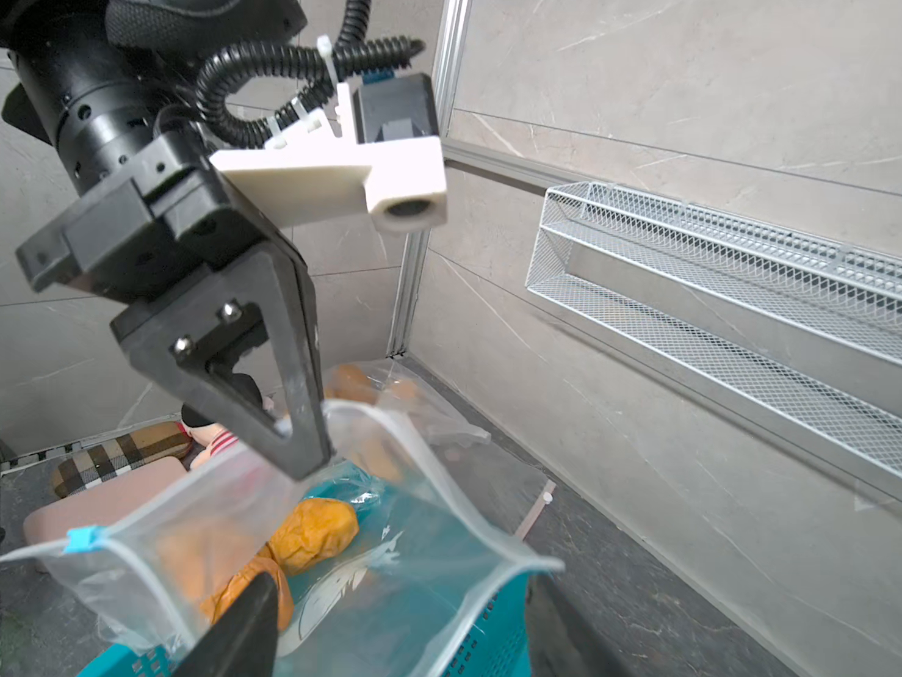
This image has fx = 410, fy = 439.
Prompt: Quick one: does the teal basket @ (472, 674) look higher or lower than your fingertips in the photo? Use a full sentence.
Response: The teal basket @ (472, 674) is lower in the photo.

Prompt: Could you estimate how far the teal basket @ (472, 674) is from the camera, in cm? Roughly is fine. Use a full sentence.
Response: Looking through the camera, the teal basket is about 42 cm away.

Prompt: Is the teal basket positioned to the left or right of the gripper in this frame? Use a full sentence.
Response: Relative to my fingers, the teal basket is on my right.

